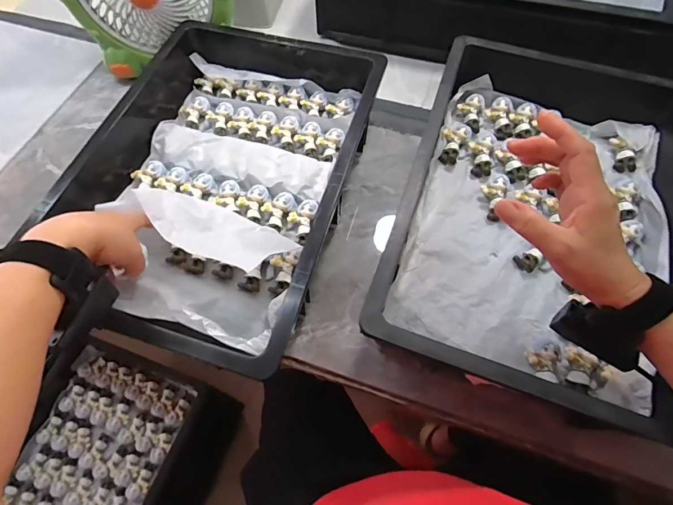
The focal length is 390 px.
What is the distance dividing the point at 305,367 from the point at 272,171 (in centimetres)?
25.3

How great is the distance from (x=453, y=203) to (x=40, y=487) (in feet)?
2.909

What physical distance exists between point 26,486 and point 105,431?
15.9 cm

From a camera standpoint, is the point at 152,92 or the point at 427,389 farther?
the point at 152,92

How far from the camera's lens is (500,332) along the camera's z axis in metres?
0.438

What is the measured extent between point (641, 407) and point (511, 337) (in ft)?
0.409

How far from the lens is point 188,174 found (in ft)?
1.674

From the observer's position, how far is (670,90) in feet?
1.544

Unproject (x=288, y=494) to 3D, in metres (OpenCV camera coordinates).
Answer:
(-0.070, 0.349, 0.560)

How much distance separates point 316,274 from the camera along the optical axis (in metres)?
0.477

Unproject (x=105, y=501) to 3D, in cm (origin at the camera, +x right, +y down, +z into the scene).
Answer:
(-42.3, 45.6, 70.2)

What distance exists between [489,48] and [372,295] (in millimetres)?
399

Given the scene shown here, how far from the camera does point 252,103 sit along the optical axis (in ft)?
1.866

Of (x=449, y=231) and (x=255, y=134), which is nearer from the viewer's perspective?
(x=449, y=231)

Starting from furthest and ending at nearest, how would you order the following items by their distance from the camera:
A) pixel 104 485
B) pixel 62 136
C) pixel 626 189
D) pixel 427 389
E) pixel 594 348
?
pixel 104 485
pixel 62 136
pixel 626 189
pixel 427 389
pixel 594 348

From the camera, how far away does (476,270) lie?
1.543ft

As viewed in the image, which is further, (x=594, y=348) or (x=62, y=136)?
(x=62, y=136)

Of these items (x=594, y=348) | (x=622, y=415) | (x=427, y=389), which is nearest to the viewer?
(x=622, y=415)

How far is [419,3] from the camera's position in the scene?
0.579 metres

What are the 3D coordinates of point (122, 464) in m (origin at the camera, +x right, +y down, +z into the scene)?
(-0.403, 0.399, 0.723)

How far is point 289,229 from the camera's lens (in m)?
0.495

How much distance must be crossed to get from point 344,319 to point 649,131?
45.9cm

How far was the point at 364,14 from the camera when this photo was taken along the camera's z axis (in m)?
0.613
